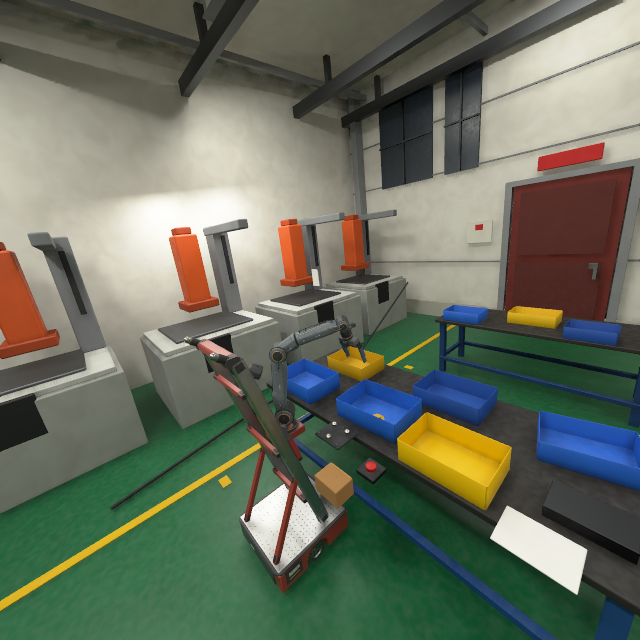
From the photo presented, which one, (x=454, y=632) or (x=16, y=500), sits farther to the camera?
(x=16, y=500)

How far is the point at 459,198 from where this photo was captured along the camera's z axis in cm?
538.9

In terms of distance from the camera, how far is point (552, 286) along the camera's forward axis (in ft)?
15.081

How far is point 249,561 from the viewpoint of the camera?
1915 millimetres

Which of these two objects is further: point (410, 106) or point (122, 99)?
point (410, 106)

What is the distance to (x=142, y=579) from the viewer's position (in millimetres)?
1884

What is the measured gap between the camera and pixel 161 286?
466.0cm

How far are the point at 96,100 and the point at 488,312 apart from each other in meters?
6.007

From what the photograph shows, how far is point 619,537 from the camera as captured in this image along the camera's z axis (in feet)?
3.483

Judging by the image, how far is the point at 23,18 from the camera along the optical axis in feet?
10.868

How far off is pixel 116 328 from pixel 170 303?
0.845 m

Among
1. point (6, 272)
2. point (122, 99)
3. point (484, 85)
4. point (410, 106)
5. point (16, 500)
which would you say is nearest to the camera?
point (16, 500)

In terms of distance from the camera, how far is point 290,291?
6362 millimetres

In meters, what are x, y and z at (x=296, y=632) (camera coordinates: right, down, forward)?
(-0.128, 1.701, 1.544)

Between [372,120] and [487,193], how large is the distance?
308.5cm

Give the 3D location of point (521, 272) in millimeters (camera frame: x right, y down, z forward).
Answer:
(3452, -814, 4861)

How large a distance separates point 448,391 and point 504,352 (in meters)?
2.330

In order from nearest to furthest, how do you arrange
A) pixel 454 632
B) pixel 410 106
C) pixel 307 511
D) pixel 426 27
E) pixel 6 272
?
pixel 454 632, pixel 307 511, pixel 6 272, pixel 426 27, pixel 410 106

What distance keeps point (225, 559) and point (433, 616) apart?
132.7cm

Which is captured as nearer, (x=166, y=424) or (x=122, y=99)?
(x=166, y=424)

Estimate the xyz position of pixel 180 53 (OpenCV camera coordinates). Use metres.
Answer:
(-2.146, -4.099, 4.364)

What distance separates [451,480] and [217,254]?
410.9 centimetres

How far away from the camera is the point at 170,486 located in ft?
8.543
